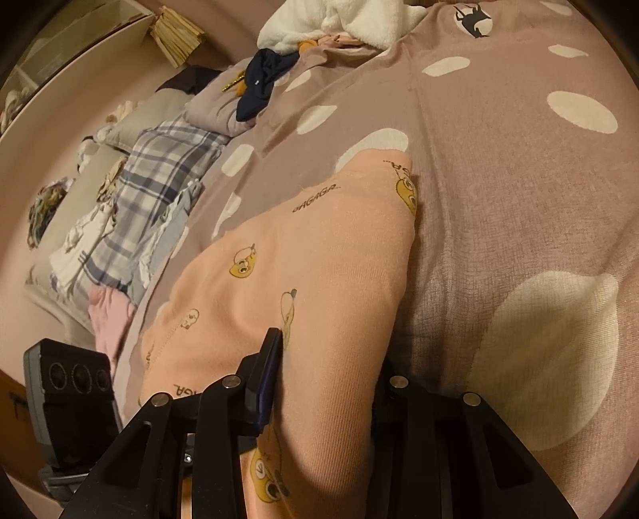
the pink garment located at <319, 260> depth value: 0.089 meters
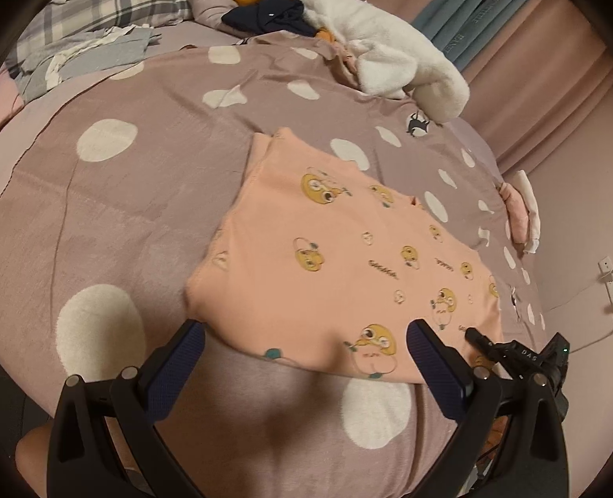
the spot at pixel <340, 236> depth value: 0.193 meters
